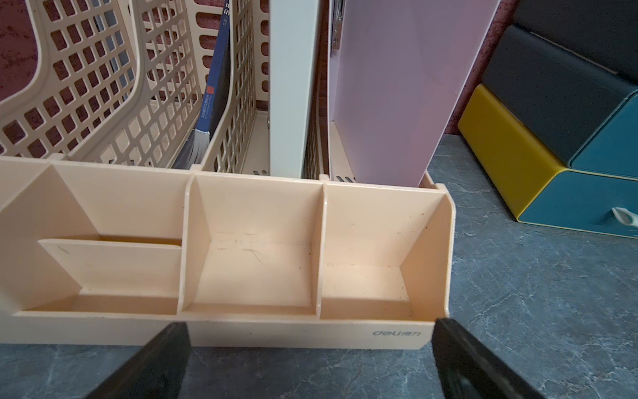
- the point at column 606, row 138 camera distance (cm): 23
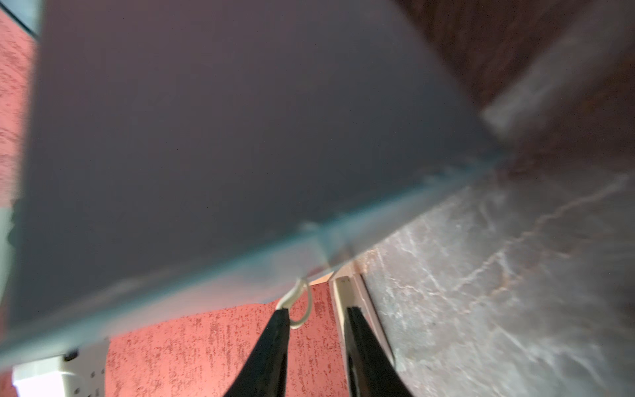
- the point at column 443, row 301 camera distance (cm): 13
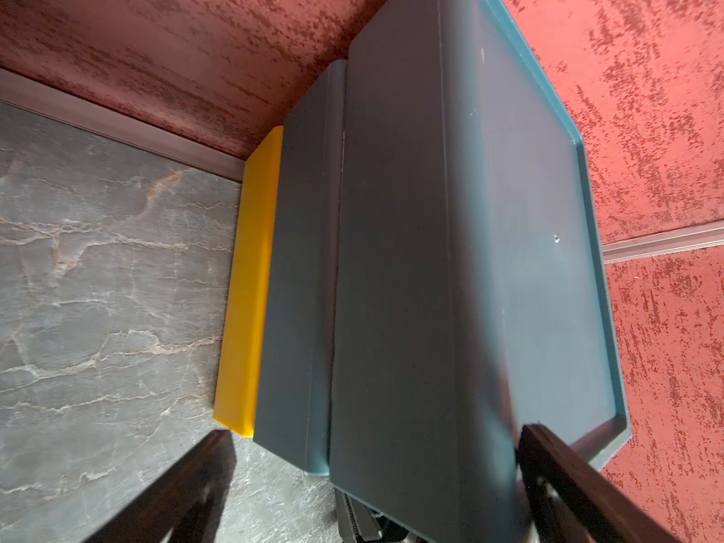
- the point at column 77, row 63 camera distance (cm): 21
